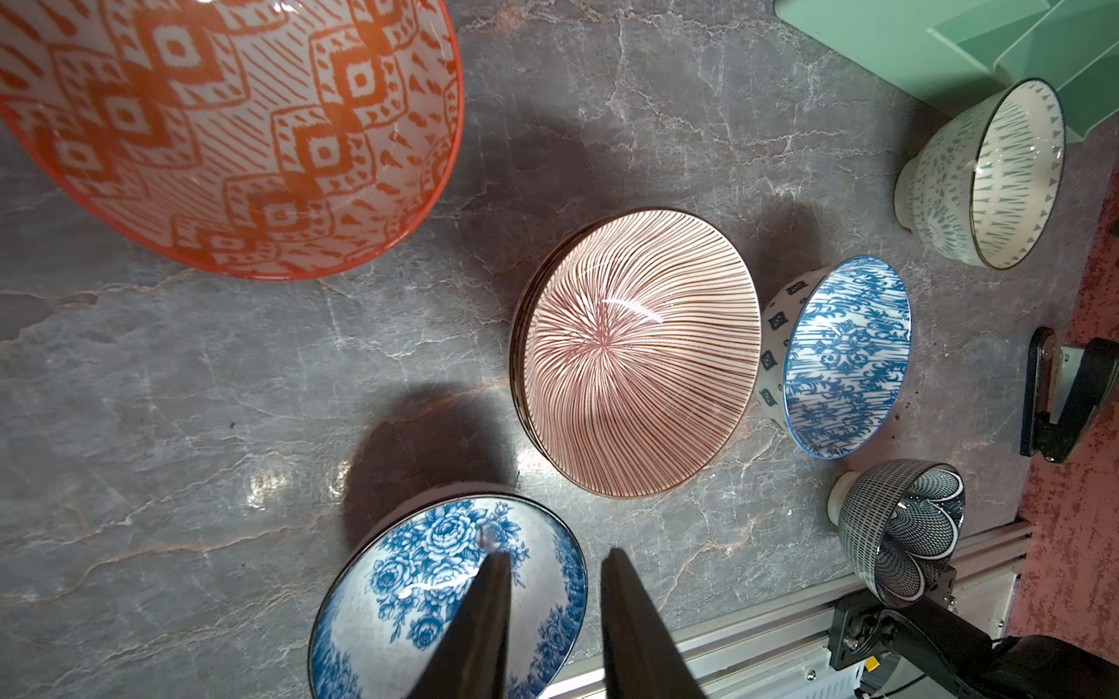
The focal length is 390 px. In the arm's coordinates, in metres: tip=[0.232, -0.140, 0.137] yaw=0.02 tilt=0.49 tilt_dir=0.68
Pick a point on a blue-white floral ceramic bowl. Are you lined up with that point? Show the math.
Blue-white floral ceramic bowl: pixel (423, 563)
Going straight down, the gripper lands at: (463, 406)
Offset right in the picture: about -0.025 m
Offset up in the picture: about -0.075 m
Picture right, in the arm's axes = (cos(yaw), sin(yaw)) = (cos(0.02), sin(0.02)) = (1.000, 0.020)
Picture up, in the arm's axes = (-sin(yaw), cos(yaw)) = (-0.020, 1.000)
Move = offset right * picture right + offset up * picture up = -0.025 * (1.000, 0.020) + (-0.075) * (-0.020, 1.000) = (-0.024, -0.075) m
New position = tip + move = (0.232, -0.140) + (-0.024, -0.075) = (0.208, -0.215) m
Length of the move = sqrt((-0.024)^2 + (-0.075)^2) = 0.079 m
Lined up (within 0.02 m)? 0.079 >= 0.02, so no
